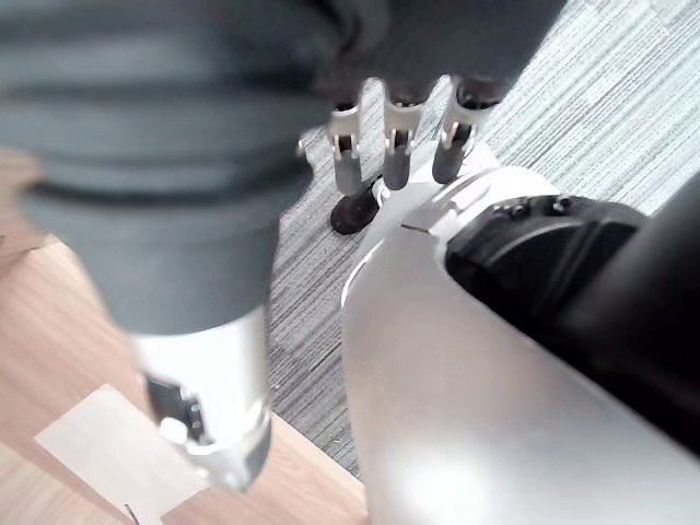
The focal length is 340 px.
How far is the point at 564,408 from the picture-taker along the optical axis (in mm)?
63

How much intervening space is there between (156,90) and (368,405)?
86mm

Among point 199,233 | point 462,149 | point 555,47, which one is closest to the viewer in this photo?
point 199,233

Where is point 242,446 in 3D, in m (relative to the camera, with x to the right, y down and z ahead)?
(-0.026, 0.047, 0.098)

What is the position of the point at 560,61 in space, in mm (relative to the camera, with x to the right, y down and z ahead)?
(353, -339, 536)

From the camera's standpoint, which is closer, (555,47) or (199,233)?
(199,233)

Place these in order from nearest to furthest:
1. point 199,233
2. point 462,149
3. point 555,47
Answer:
point 199,233 → point 462,149 → point 555,47

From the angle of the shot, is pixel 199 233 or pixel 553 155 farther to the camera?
pixel 553 155

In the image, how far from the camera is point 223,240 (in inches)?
2.43

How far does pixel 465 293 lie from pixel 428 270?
0.017 meters

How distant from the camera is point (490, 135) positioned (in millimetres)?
557

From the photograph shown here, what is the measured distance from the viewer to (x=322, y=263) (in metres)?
0.580

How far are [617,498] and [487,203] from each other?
0.377 feet

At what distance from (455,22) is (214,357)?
0.085m

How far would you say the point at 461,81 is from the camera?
0.115 metres

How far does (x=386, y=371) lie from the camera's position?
95mm

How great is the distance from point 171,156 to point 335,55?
3.1cm

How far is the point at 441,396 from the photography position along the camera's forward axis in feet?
0.259

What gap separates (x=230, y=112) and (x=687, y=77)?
3.086 ft

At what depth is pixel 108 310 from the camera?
0.071 metres

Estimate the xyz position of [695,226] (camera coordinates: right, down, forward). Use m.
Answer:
(0.071, -0.010, 0.067)

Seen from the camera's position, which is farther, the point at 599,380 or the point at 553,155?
the point at 553,155

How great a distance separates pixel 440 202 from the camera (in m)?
0.155
